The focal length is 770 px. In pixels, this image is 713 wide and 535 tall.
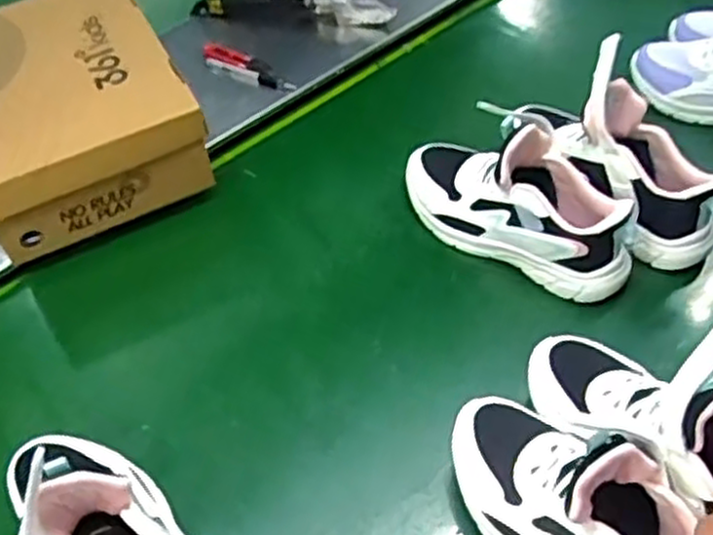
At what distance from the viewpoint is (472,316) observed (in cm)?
79.0

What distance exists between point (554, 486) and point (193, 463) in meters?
0.32

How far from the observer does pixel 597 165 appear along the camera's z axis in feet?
2.63

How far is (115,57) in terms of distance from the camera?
2.754ft

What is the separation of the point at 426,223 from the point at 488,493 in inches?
13.39

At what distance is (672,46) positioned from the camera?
939 millimetres

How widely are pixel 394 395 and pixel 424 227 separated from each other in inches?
8.38

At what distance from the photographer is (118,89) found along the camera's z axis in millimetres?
813

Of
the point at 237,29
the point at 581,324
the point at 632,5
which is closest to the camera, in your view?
the point at 581,324

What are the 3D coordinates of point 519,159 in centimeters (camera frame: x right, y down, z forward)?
(16.6, -11.0, 78.0)

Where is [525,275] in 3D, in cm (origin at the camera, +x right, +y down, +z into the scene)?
(17.9, 0.8, 81.1)

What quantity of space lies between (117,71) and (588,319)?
22.06 inches

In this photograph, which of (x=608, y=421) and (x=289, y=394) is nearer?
(x=608, y=421)

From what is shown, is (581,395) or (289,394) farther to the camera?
(289,394)

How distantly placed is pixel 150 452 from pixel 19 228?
0.907 ft

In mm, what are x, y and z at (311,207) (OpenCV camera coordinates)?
(-53, -70, 894)

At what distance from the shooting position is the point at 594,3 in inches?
49.52

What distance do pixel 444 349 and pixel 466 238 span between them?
0.444 ft

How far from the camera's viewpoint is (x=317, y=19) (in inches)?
41.22

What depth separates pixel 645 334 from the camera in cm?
74.0

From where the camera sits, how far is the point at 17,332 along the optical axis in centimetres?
80.0

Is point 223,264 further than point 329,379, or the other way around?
point 223,264

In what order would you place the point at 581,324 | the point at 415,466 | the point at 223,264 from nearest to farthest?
the point at 415,466 < the point at 581,324 < the point at 223,264
